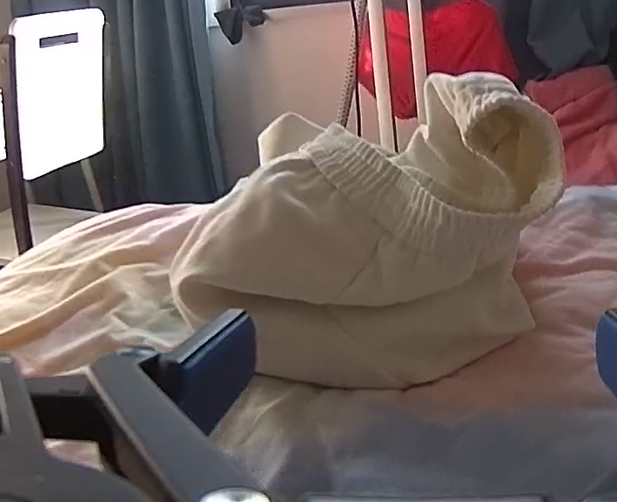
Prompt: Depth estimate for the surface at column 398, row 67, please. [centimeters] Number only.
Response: 139.0

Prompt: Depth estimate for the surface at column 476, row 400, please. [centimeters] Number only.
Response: 41.3

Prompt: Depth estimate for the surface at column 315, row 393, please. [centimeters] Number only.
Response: 44.2

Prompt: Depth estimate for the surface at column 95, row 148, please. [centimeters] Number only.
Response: 158.1

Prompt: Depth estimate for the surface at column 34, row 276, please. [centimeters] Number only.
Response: 63.1

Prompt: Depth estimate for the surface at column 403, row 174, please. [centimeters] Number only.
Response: 43.7

